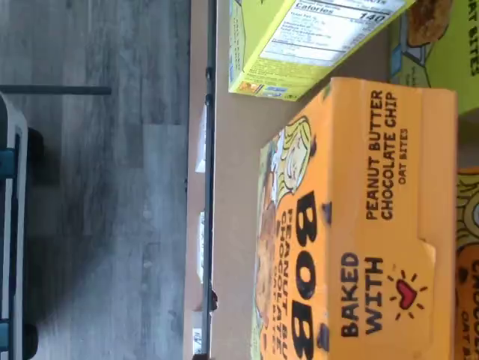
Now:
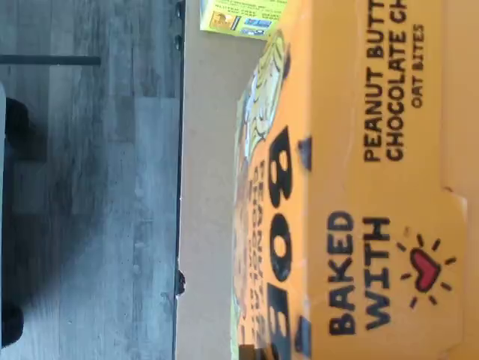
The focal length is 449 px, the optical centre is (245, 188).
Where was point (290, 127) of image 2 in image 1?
[315, 192]
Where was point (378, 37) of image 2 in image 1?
[376, 136]
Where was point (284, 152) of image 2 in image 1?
[310, 208]
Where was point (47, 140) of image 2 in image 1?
[60, 166]
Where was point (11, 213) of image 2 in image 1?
[26, 235]
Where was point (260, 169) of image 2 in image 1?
[288, 214]
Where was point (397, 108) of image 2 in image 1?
[388, 184]
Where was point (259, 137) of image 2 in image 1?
[287, 190]
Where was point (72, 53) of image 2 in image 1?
[85, 84]
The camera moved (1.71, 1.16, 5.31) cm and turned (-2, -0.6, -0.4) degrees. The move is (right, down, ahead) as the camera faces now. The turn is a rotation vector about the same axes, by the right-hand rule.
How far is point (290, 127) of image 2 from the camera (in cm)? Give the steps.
Same point in image 1: (315, 192)
Lens distortion: small
With the camera's turn undone = (315, 192) rotated by (2, 0.6, 0.4) degrees = (320, 177)
Shift in y = 177 − 127 = 50 px
Pixels from centre = 177 − 188 = -11 px
Depth = (focal length × move down − pixels from centre × move ahead) / shift = (449 × 1.16 − (-11) × 5.31) / 50 = (520.84 − (-58.41)) / 50 = 579.25 / 50 = 11.6 cm
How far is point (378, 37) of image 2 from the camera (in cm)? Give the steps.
Same point in image 1: (376, 136)
Lens distortion: small
With the camera's turn undone = (376, 136) rotated by (2, 0.6, 0.4) degrees = (382, 121)
Shift in y = 121 − 37 = 84 px
Pixels from centre = 121 − 188 = -67 px
Depth = (focal length × move down − pixels from centre × move ahead) / shift = (449 × 1.16 − (-67) × 5.31) / 84 = (520.84 − (-355.77)) / 84 = 876.61 / 84 = 10.4 cm
